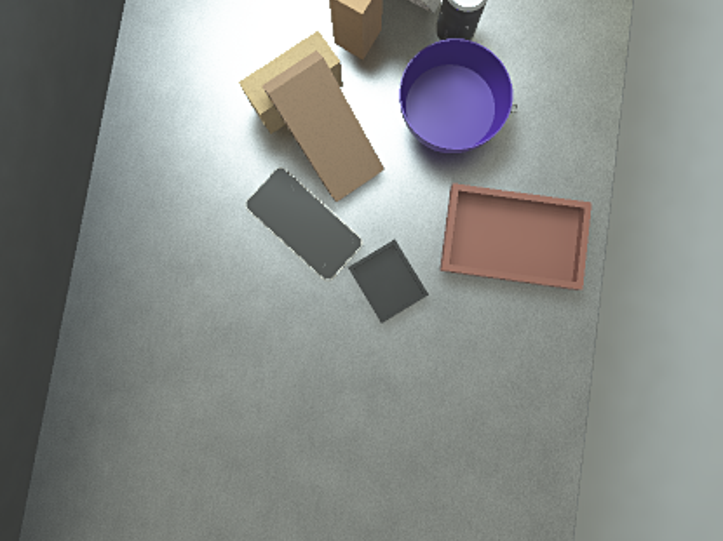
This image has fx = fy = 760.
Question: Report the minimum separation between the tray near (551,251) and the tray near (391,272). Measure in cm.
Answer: 3

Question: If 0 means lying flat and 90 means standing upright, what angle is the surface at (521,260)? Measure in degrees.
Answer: 0

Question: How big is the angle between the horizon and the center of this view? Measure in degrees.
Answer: 87

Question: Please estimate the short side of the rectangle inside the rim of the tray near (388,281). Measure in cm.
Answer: 6

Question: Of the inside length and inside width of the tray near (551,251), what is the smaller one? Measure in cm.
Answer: 10

